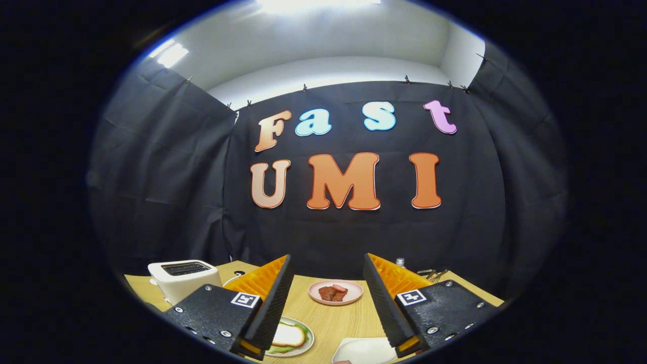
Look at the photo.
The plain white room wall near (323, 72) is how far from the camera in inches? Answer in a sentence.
Relative to the camera, the plain white room wall near (323, 72) sits at a depth of 53.2 in.
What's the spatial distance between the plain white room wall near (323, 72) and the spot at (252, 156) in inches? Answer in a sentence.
A straight line from the plain white room wall near (323, 72) to the spot at (252, 156) would be 50.8 in long.
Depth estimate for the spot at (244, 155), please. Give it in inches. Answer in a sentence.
The z-distance from the camera to the spot at (244, 155) is 45.5 in.
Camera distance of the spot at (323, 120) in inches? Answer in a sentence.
From where the picture was taken, the spot at (323, 120) is about 38.8 in away.
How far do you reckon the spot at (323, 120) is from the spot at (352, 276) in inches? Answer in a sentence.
Taking depth into account, the spot at (323, 120) and the spot at (352, 276) are 41.8 in apart.
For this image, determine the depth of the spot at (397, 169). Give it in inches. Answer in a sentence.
The distance between the lens and the spot at (397, 169) is 31.1 in.
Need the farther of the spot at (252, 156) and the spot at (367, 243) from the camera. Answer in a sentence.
Between the spot at (252, 156) and the spot at (367, 243), the greater distance from the camera belongs to the spot at (252, 156).
